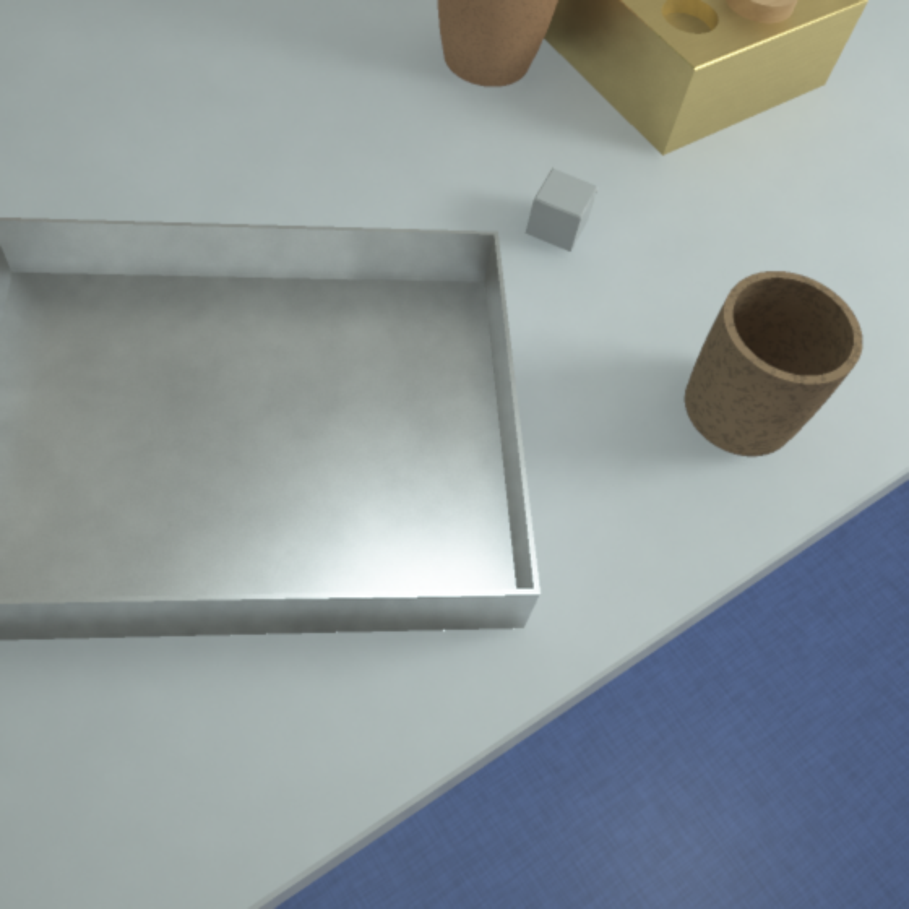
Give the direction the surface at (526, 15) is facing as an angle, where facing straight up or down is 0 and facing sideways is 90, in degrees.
85
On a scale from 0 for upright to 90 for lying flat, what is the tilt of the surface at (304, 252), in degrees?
0
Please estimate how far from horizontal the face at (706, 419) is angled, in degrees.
85
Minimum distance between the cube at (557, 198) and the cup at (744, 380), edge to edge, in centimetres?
9.6
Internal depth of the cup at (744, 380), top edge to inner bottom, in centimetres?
6.1
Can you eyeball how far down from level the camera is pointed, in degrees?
59
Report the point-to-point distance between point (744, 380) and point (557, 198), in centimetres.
15.4
